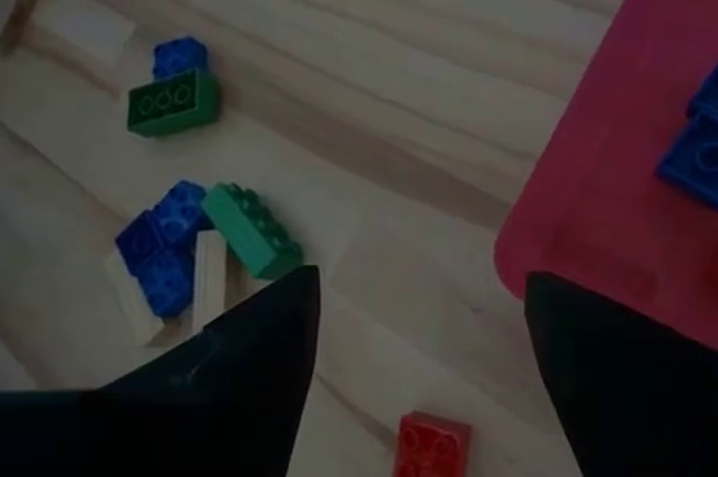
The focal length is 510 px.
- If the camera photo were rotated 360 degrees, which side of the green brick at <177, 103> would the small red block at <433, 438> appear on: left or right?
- right
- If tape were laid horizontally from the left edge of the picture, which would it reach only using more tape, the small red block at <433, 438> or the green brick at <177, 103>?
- the small red block
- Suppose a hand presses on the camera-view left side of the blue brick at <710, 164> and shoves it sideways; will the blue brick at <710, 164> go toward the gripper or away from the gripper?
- away from the gripper
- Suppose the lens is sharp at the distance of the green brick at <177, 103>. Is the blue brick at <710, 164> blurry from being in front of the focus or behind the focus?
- in front of the focus
